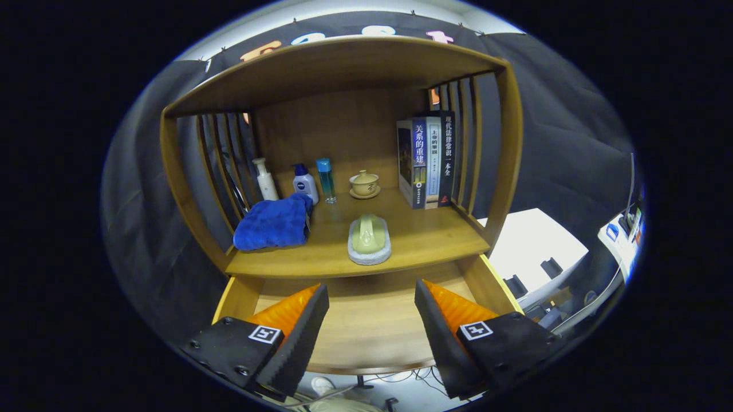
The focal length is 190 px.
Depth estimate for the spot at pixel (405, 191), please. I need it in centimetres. Around 52.0 cm
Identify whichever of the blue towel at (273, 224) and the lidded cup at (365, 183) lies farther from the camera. The lidded cup
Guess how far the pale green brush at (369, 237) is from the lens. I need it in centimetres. Around 30.4 cm
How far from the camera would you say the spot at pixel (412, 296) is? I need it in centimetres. Around 36.7 cm
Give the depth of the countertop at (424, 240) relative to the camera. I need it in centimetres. Around 35.1 cm
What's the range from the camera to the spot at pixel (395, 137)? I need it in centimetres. Around 51.8 cm
